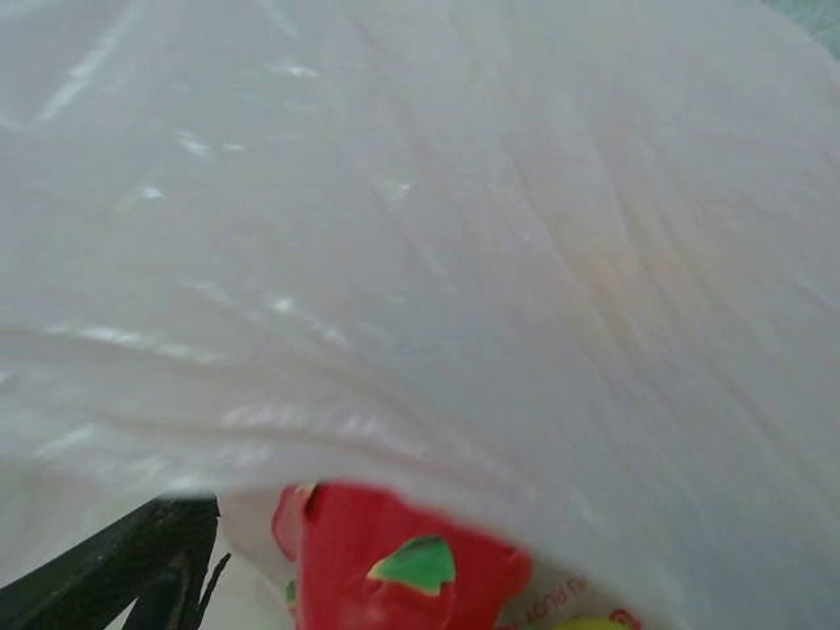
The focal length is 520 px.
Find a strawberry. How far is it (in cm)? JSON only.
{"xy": [379, 571], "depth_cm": 16.5}
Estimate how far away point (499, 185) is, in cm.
33.1
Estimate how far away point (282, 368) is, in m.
0.302
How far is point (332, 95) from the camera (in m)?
0.385
